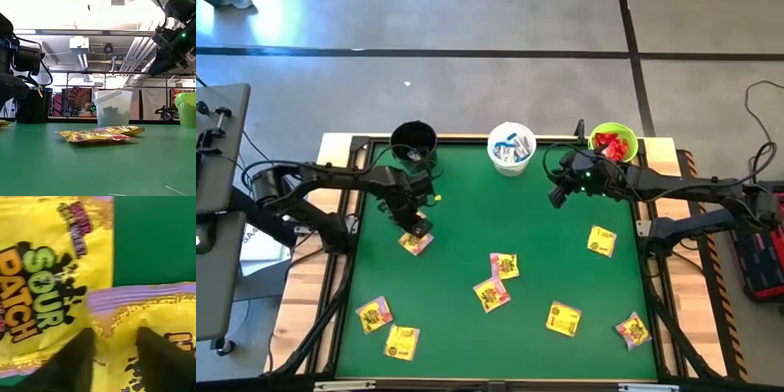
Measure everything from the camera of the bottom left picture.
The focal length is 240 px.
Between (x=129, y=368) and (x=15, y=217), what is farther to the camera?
(x=129, y=368)

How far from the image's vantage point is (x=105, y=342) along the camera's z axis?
3.90 inches

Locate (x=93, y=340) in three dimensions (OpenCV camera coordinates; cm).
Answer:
(-0.2, 1.9, 9.4)

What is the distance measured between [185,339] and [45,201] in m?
0.08

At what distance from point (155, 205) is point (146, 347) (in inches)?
2.08

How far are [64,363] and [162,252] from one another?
2.30 inches

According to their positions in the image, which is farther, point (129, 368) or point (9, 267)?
point (129, 368)

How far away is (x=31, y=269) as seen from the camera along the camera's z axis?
0.264 ft

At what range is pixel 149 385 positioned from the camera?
3.43 inches

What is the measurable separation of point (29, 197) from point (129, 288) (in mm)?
49

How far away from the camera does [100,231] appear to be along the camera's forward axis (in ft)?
0.27

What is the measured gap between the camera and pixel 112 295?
93 mm

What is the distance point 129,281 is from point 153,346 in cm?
2.8

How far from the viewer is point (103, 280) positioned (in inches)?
3.58

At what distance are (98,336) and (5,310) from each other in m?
0.04

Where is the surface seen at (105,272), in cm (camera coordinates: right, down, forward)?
(0.3, -0.8, 9.0)

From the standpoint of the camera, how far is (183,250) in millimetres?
97

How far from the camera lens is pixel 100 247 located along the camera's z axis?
0.09m

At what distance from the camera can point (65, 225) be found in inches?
3.07

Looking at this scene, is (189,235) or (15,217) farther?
(189,235)

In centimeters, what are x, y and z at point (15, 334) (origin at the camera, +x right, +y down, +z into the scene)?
(-3.1, 1.5, 8.8)
